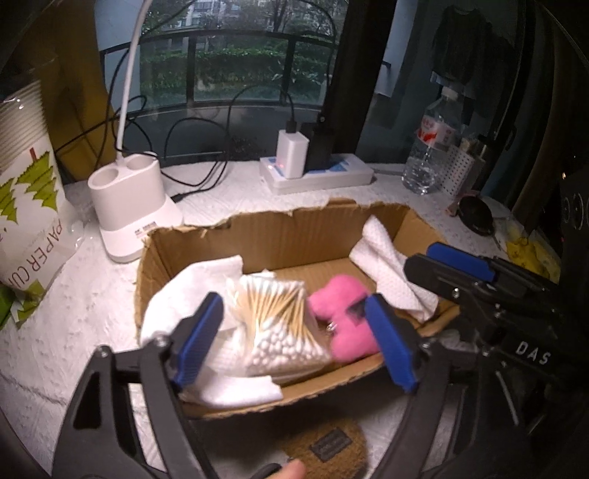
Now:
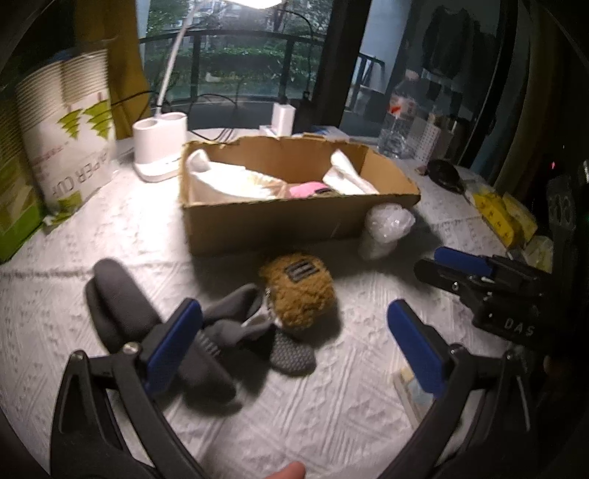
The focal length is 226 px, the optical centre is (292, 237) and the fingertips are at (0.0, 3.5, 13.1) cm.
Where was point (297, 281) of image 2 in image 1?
[326, 460]
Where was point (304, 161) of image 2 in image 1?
[327, 236]
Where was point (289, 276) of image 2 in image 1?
[316, 454]
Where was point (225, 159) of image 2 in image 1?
[210, 250]
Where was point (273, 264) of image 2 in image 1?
[296, 442]
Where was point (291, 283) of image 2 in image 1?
[318, 462]
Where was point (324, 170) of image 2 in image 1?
[352, 243]
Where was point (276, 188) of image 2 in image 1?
[290, 306]
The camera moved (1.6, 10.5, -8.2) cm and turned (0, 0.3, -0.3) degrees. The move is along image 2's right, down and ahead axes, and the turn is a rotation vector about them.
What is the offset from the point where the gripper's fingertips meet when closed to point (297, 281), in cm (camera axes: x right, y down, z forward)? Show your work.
Same point in image 1: (326, 460)
Lens distortion: too large to triangulate
Estimated depth ≈ 16.8 cm
Right of the camera = (x - centre x) × depth / focal length = (297 - 292) × 16.8 / 226 = 0.4 cm
Down from the camera = (y - centre y) × depth / focal length = (281 - 237) × 16.8 / 226 = 3.3 cm
Offset = (right, down, depth) - fingertips = (0.4, 3.3, 16.8) - (0.0, 3.5, 13.1) = (0.4, -0.2, 3.7) cm
Between the fingers? no
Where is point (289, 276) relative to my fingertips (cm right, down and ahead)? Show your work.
Same point in image 1: (316, 454)
Lens distortion: too large to triangulate
Estimated depth ≈ 17.2 cm
Right of the camera = (x - centre x) × depth / focal length = (289 - 292) × 17.2 / 226 = -0.2 cm
Down from the camera = (y - centre y) × depth / focal length = (276 - 237) × 17.2 / 226 = 3.0 cm
Offset = (right, down, depth) - fingertips = (-0.2, 3.0, 17.2) - (0.0, 3.5, 13.1) = (-0.2, -0.5, 4.1) cm
Between the fingers? no
